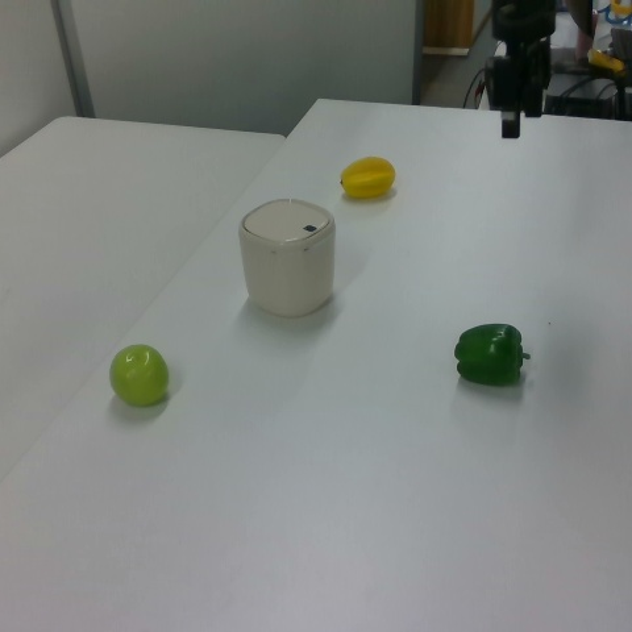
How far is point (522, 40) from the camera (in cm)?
95.5
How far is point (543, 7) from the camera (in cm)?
93.9
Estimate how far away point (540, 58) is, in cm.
99.7
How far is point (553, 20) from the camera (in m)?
0.96
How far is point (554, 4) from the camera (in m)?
0.95
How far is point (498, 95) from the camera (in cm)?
97.2
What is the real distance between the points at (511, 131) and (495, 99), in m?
0.05
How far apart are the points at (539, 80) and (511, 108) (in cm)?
10.5
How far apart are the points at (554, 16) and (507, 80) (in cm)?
9.6
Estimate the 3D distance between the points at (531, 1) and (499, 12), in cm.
3.9
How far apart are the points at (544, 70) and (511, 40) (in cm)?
8.7
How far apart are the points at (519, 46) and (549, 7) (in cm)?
5.3
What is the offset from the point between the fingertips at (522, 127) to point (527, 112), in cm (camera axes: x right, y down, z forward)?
1.6, -2.6, 3.0
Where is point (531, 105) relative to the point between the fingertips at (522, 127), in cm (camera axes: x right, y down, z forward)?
1.9, -3.3, 2.2
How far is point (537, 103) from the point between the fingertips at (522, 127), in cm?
4.6
